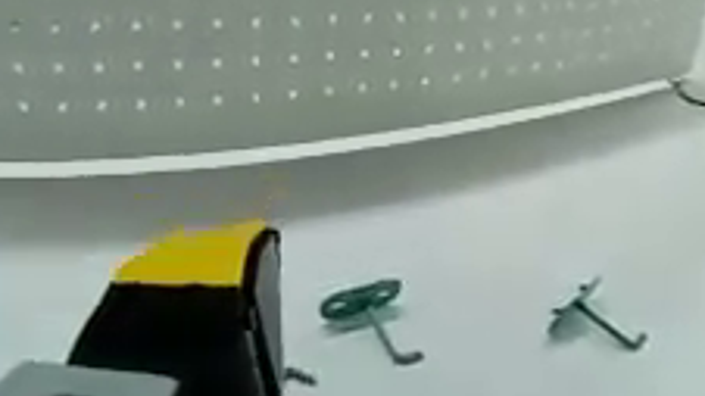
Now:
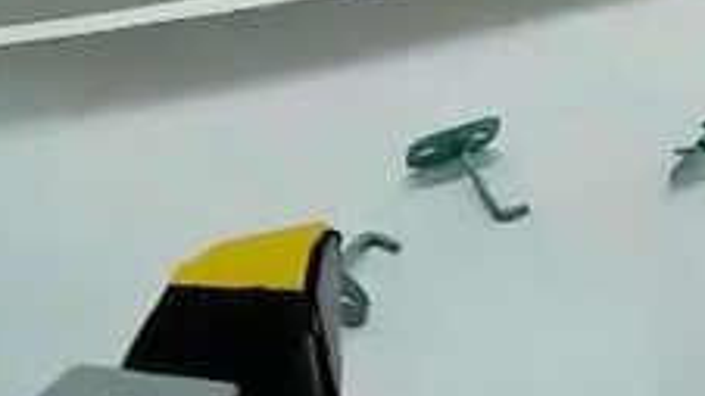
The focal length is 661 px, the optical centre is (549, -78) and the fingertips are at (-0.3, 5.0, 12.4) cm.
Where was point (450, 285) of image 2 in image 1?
out of view
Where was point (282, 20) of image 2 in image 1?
[215, 181]
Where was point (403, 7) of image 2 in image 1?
[325, 178]
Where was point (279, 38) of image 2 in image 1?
[211, 197]
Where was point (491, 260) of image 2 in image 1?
out of view
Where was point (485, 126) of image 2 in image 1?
[387, 286]
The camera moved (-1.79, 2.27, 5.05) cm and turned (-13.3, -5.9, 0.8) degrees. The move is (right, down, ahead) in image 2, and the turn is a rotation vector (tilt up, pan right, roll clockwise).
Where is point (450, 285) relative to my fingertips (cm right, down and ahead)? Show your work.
Same point in image 1: out of view, so can't triangulate
Depth by eye ≈ 21.0 cm
Right of the camera ≈ -3.6 cm
Down from the camera ≈ 13.0 cm
From the fingertips = (right, down, depth) - fingertips = (-3.6, 13.0, 21.0) - (-0.3, 5.0, 12.4) = (-3.3, 8.0, 8.6) cm
Is that point where the fingertips would close? no
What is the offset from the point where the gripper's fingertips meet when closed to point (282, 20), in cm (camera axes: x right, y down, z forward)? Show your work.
Same point in image 1: (215, 181)
Lens distortion: too large to triangulate
Depth by eye ≈ 34.6 cm
Right of the camera ≈ -15.0 cm
Down from the camera ≈ 5.5 cm
From the fingertips = (right, down, depth) - fingertips = (-15.0, 5.5, 34.6) - (-0.3, 5.0, 12.4) = (-14.7, 0.5, 22.2) cm
Is that point where the fingertips would close? no
